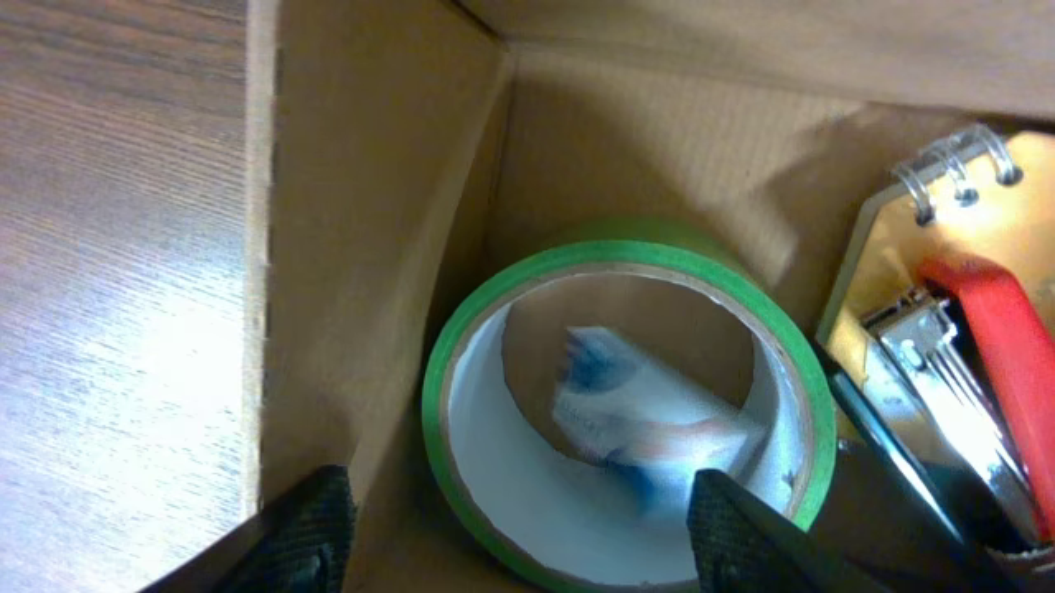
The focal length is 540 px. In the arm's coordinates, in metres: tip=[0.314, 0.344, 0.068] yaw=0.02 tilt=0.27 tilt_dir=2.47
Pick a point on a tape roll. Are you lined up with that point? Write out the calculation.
Tape roll: pixel (533, 503)
Spot straight below the gripper: (573, 350)
Offset right in the picture ≈ -0.006 m
Offset up in the picture ≈ -0.033 m
Picture right, in the arm's axes = (cos(yaw), sin(yaw)) = (cos(0.02), sin(0.02)) = (1.000, 0.020)
Picture up, in the arm's axes = (-sin(yaw), cos(yaw)) = (-0.020, 1.000)
Move = offset right × picture right + offset up × picture up = -0.006 × (1.000, 0.020) + (-0.033) × (-0.020, 1.000) = (-0.005, -0.033) m
Goal = tip + move = (0.314, 0.344) + (-0.005, -0.033) = (0.309, 0.311) m
Distance to move = √((-0.005)² + (-0.033)²) = 0.033 m
Lined up (within 0.02 m)? 0.033 ≥ 0.02, so no
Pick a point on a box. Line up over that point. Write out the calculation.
Box: pixel (470, 124)
Spot straight below the gripper: (573, 350)
Offset right in the picture ≈ -0.022 m
Offset up in the picture ≈ 0.064 m
Picture right, in the arm's axes = (cos(yaw), sin(yaw)) = (cos(0.02), sin(0.02)) = (1.000, 0.020)
Picture up, in the arm's axes = (-sin(yaw), cos(yaw)) = (-0.020, 1.000)
Move = offset right × picture right + offset up × picture up = -0.022 × (1.000, 0.020) + 0.064 × (-0.020, 1.000) = (-0.023, 0.064) m
Goal = tip + move = (0.314, 0.344) + (-0.023, 0.064) = (0.291, 0.408) m
Distance to move = √((-0.023)² + 0.064²) = 0.068 m
Lined up to begin with (within 0.02 m)? 0.068 ≥ 0.02, so no
